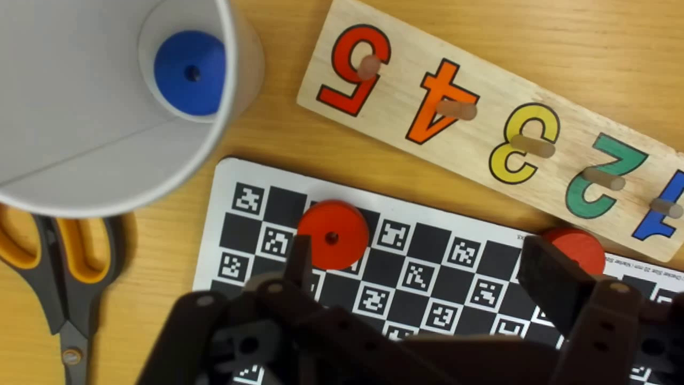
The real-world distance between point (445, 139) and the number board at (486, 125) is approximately 0.8 inches.
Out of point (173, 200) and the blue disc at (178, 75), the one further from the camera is point (173, 200).
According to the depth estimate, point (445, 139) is 7.6 inches from the camera.
